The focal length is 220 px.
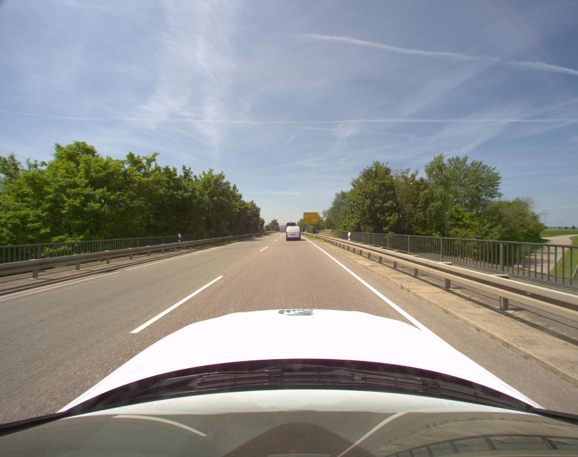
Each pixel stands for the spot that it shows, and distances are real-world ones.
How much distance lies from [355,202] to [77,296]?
22003 mm

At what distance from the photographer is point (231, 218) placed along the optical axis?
3999 cm

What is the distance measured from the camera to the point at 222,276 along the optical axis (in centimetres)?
705

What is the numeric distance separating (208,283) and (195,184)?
22005 millimetres

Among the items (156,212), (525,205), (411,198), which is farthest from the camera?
(525,205)

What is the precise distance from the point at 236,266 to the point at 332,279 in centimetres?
424

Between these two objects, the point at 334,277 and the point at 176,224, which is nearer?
the point at 334,277

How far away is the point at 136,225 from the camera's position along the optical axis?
16985 mm

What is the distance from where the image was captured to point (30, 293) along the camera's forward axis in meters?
5.60

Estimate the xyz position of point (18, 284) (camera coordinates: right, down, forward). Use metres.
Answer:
(-7.85, 1.63, 6.19)

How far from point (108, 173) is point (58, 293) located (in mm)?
11763

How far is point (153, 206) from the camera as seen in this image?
1804 cm

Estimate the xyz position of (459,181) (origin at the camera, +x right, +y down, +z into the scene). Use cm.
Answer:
(2739, -743, 3560)

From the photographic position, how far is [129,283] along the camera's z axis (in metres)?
6.36

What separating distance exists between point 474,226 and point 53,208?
45.5 metres

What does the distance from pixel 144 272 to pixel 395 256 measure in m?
9.04

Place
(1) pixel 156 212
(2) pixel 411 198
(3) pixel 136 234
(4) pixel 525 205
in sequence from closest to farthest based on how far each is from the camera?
(3) pixel 136 234
(1) pixel 156 212
(2) pixel 411 198
(4) pixel 525 205

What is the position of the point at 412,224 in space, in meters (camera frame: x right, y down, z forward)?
(12.95, -0.34, 23.39)

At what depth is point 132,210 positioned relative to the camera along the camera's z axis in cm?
1502

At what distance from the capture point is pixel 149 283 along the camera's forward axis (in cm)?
638

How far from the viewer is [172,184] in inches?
788
